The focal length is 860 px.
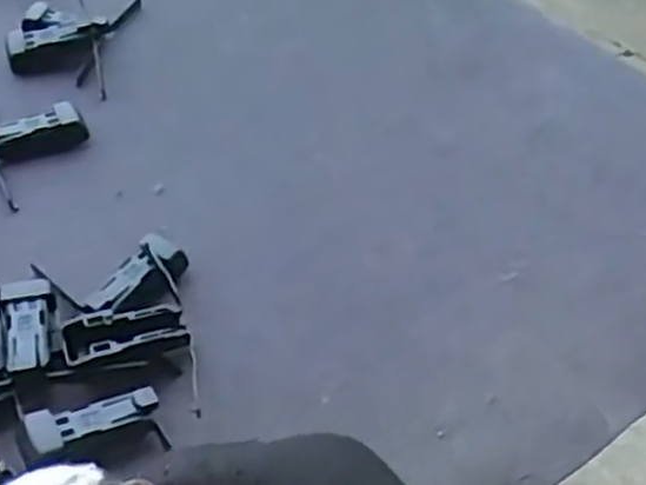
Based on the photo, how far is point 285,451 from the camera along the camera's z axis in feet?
0.759

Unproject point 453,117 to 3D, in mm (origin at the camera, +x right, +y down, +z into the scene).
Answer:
(71, -68, 464)

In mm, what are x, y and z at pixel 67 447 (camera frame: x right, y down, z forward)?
(-89, 72, 304)

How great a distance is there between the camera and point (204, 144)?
1.456ft

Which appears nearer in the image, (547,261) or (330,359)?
(330,359)

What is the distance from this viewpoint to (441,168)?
436 mm

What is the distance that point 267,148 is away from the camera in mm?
444

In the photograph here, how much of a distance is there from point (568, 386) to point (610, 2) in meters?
1.249

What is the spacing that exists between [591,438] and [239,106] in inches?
9.84

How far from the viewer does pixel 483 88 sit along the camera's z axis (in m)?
0.484

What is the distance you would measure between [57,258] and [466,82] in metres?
0.244

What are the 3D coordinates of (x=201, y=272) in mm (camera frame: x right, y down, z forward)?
(-54, 13, 384)

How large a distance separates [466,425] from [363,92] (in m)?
0.213

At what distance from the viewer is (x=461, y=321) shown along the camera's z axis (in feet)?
1.218

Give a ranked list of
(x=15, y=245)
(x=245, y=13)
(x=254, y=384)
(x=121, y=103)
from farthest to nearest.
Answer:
(x=245, y=13), (x=121, y=103), (x=15, y=245), (x=254, y=384)

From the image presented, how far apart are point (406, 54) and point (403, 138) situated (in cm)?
7.5

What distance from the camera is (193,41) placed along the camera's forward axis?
19.88 inches

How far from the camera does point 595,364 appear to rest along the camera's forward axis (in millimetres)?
359

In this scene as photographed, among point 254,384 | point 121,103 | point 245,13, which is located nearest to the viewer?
point 254,384

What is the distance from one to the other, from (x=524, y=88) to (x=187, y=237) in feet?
0.698

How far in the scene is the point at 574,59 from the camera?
0.499 m

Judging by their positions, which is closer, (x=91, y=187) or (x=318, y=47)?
(x=91, y=187)

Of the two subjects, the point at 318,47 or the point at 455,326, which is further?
the point at 318,47
